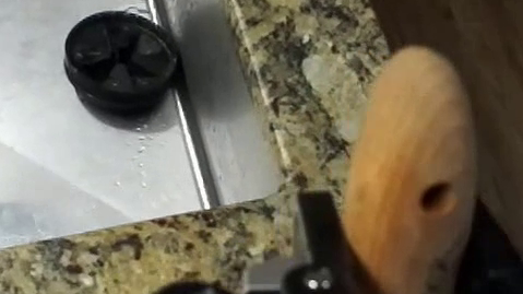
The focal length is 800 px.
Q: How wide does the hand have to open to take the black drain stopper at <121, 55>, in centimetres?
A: ~8.6 centimetres
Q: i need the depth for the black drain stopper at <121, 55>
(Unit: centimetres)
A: ~60.8 centimetres
